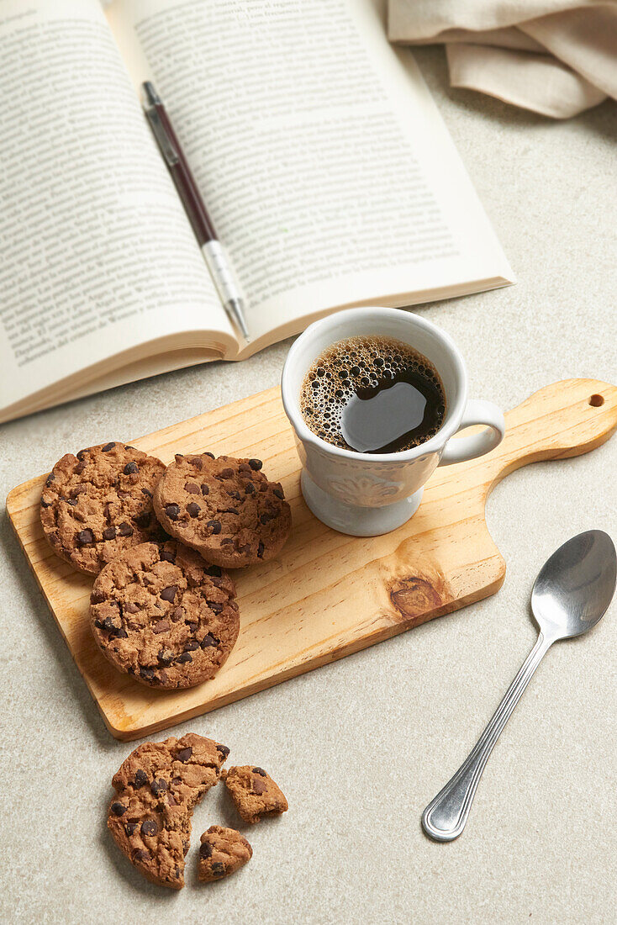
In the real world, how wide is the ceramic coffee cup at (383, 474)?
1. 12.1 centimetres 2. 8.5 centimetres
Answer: 2
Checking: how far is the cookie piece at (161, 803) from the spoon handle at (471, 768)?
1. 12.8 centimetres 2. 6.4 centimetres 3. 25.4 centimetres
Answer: 1
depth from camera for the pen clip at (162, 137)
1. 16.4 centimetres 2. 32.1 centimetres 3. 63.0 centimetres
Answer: 3
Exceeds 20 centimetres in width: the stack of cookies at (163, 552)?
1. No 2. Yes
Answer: 1
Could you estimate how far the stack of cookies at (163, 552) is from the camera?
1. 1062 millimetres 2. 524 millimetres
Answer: 2
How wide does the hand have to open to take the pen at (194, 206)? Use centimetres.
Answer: 0.9 centimetres
